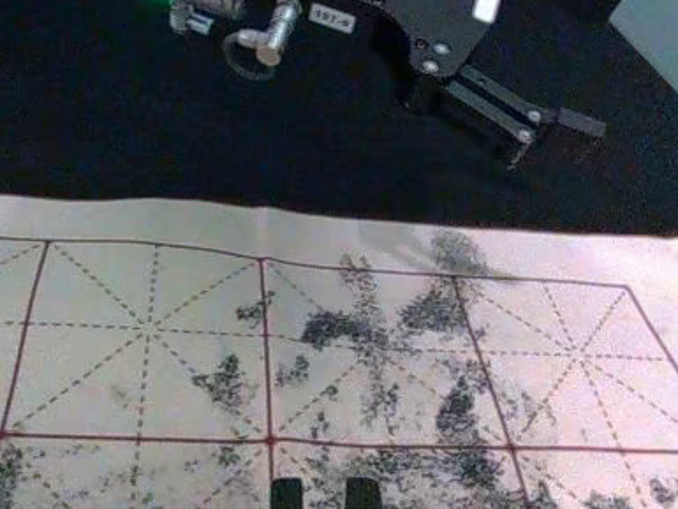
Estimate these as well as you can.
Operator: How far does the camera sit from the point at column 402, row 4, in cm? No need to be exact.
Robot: Looks like 27 cm.
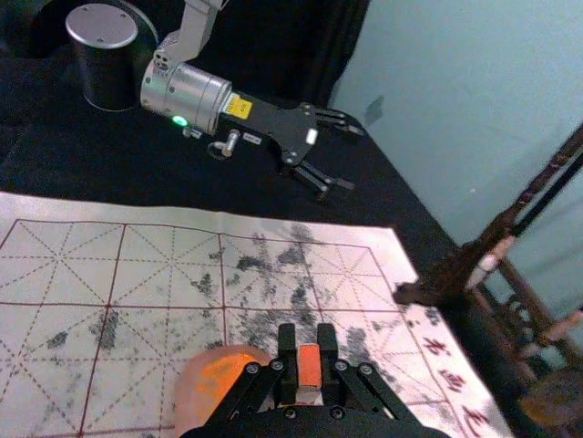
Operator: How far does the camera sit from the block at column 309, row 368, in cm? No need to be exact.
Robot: Looks like 14 cm.
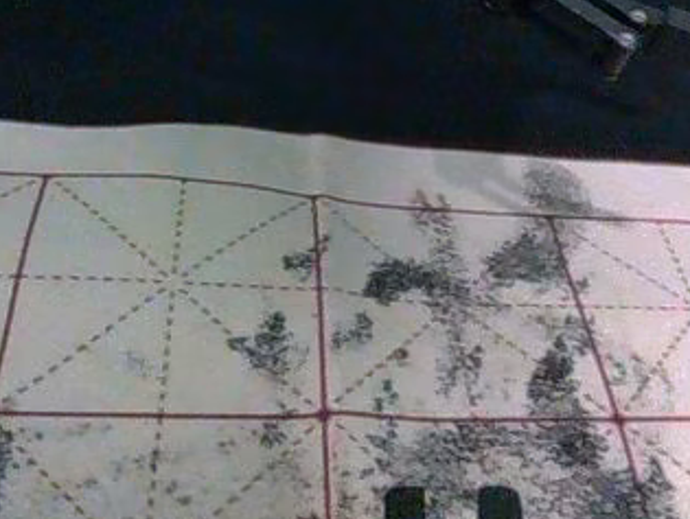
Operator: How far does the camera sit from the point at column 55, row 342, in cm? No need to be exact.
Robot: Looks like 28 cm.
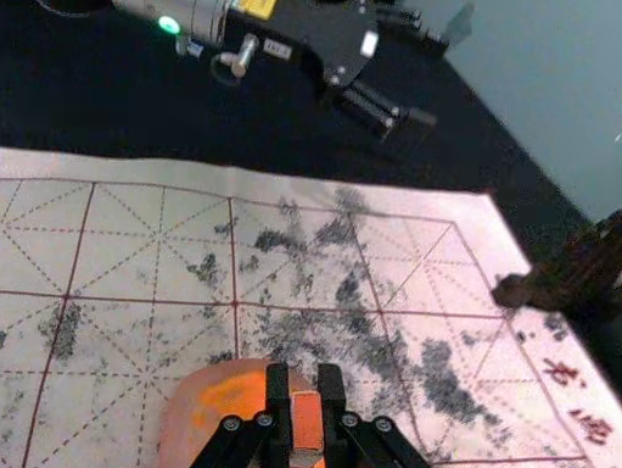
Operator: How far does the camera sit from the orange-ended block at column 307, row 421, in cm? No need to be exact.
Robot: Looks like 15 cm.
